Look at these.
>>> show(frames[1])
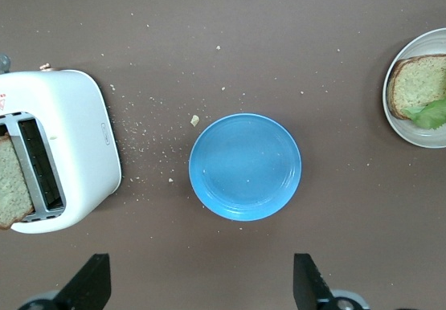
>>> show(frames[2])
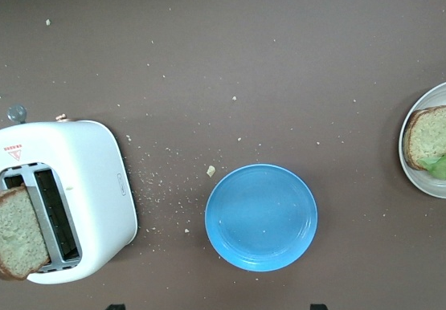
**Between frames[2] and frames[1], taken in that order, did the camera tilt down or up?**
down

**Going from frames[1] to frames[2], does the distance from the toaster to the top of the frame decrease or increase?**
increase

